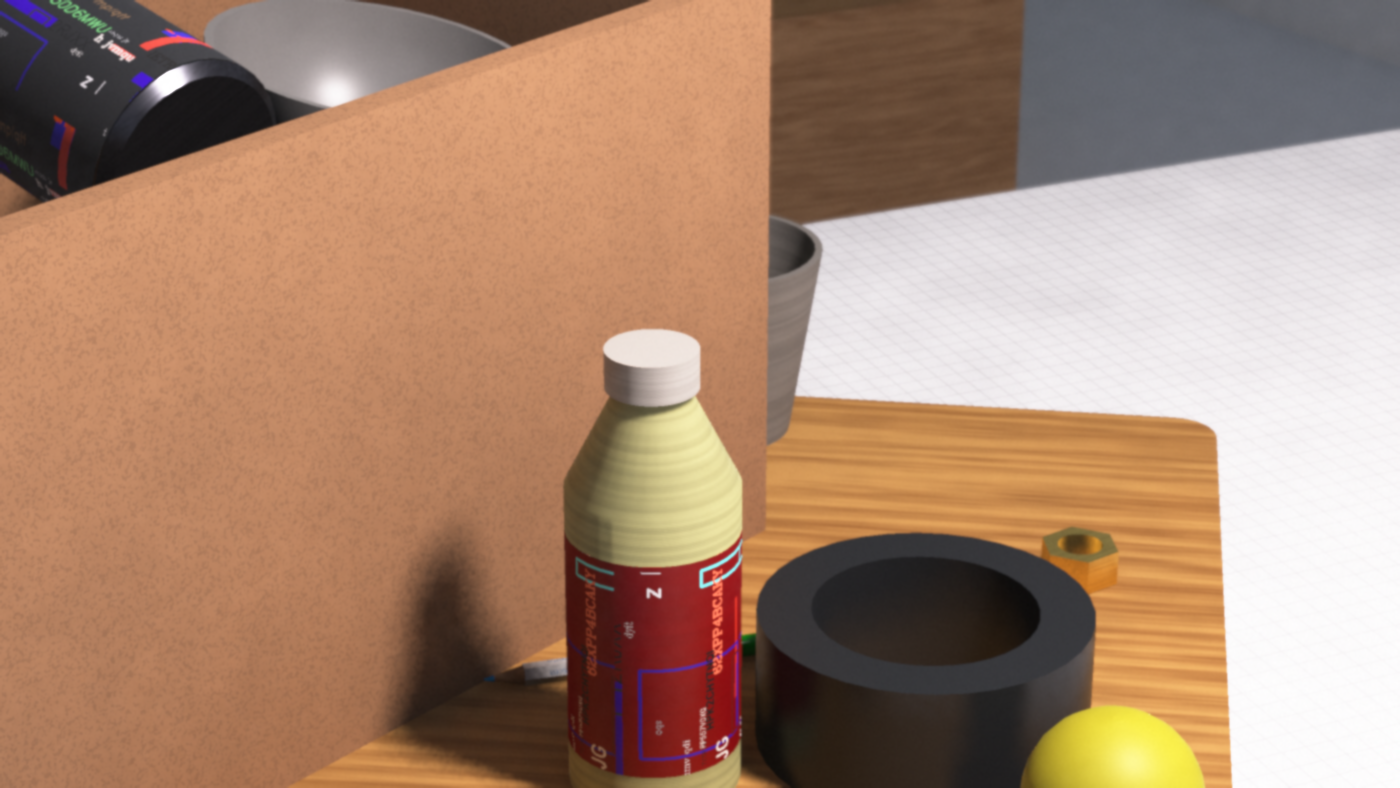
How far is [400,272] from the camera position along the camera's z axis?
958 millimetres

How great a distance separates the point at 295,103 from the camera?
1015 millimetres

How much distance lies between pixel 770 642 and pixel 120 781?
21.1 centimetres

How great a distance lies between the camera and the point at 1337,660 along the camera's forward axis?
106.1 centimetres

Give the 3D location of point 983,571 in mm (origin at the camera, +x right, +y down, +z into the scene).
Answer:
(97, 60, 1023)

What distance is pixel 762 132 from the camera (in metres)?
1.083

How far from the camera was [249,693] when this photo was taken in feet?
3.142

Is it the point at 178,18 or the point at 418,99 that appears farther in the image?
the point at 178,18

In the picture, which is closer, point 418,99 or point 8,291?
point 8,291

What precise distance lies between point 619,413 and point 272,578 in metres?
0.125

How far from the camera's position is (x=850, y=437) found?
1.229 meters

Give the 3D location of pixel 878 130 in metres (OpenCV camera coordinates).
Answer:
(0.196, -0.289, 3.294)

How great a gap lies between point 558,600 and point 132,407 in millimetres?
226

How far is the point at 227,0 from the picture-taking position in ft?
3.945

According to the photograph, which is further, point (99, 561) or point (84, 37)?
point (84, 37)

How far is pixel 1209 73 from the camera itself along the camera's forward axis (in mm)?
4019

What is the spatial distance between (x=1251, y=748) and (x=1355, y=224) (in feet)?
1.657
